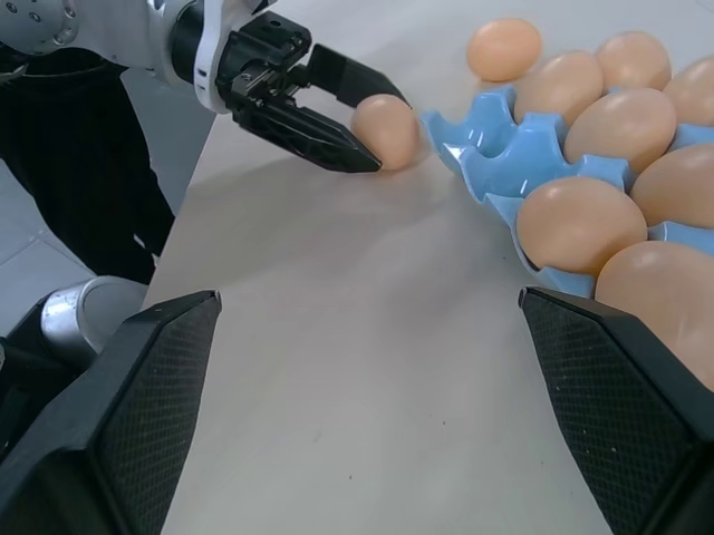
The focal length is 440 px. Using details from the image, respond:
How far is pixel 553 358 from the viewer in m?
0.089

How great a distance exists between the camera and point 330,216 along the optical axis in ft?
0.815

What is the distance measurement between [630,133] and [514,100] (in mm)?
72

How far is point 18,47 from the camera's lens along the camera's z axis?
24.5 centimetres

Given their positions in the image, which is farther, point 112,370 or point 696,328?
point 696,328

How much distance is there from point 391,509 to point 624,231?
13.0 centimetres

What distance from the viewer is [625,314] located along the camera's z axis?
76 mm

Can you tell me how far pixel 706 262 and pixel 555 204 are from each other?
50mm

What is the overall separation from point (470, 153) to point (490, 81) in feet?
0.443

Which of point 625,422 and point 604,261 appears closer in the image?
point 625,422

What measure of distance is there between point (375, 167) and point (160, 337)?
0.196 meters

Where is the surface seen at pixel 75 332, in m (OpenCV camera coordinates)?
(-0.212, 0.050, 0.335)

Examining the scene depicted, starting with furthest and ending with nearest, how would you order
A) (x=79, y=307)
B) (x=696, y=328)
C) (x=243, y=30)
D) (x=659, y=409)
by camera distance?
(x=79, y=307) → (x=243, y=30) → (x=696, y=328) → (x=659, y=409)

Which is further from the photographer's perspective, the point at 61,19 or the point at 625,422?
the point at 61,19

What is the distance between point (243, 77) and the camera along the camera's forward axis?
230 millimetres

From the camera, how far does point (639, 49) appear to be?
23.1cm

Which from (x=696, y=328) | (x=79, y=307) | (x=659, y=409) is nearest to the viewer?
(x=659, y=409)

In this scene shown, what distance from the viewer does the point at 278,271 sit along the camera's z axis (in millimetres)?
228

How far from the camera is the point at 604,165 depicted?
18.8 cm

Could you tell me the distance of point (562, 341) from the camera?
8.5cm

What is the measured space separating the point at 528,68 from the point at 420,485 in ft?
0.927

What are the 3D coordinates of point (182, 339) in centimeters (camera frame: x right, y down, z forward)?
(-3.0, 1.3, 7.9)

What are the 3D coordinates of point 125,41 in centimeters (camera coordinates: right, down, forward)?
(-12.8, -12.8, 24.6)
